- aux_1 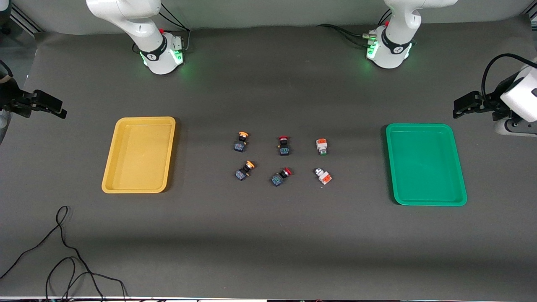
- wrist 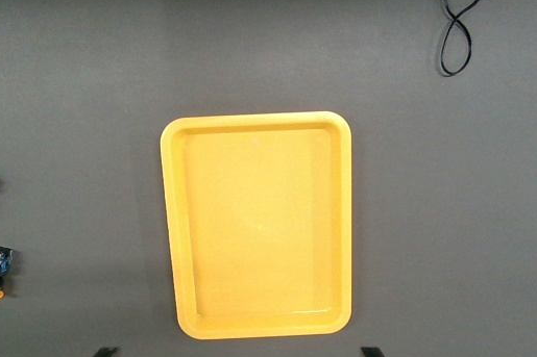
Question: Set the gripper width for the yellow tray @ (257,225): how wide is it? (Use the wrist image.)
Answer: About 27.1 centimeters across.

